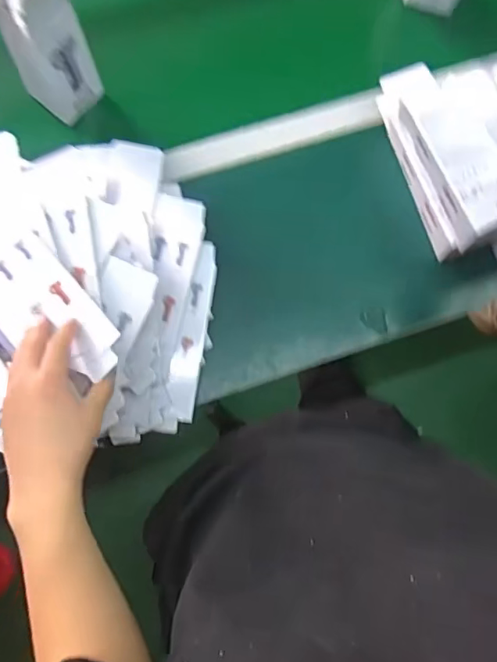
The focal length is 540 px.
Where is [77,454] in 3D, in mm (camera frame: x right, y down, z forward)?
(-144, 105, 457)

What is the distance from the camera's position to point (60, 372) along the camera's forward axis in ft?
1.544

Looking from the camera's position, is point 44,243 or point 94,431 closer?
point 94,431

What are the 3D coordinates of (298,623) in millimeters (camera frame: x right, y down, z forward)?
(25, 146, 262)

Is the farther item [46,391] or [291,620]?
[46,391]

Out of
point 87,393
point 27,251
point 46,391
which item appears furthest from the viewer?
point 27,251

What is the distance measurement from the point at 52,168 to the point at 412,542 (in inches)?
23.11

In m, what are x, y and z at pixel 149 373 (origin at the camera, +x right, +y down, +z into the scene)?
(-0.116, 0.052, 0.643)

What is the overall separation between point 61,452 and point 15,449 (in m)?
0.043

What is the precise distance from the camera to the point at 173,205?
0.699 m

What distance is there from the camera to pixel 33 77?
0.665m

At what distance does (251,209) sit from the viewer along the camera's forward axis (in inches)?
35.35

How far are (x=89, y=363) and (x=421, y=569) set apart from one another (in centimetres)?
35.7

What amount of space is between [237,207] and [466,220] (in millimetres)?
390

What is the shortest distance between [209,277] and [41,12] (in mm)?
325

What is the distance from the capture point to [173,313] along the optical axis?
681mm

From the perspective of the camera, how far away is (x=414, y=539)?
29.8cm

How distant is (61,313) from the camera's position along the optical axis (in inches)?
21.54

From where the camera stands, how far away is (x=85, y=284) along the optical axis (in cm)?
59.9

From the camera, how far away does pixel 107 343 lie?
51.8 centimetres

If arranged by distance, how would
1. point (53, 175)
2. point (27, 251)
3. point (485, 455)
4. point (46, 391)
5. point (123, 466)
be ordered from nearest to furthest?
point (46, 391)
point (27, 251)
point (53, 175)
point (123, 466)
point (485, 455)

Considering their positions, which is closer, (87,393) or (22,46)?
(87,393)

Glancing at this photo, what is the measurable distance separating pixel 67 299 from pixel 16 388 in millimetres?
112
